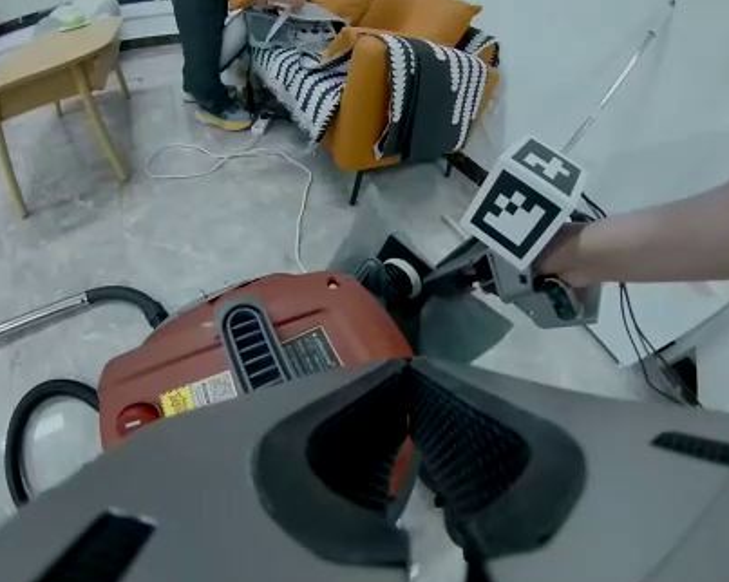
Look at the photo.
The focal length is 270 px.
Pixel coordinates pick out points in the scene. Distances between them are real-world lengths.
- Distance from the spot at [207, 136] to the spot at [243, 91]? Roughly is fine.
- About 40 centimetres
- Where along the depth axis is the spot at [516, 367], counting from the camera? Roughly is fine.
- About 73 centimetres
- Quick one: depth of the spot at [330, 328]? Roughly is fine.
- About 23 centimetres
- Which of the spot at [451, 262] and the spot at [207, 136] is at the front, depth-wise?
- The spot at [451, 262]
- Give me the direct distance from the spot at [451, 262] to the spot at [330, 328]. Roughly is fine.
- About 14 centimetres
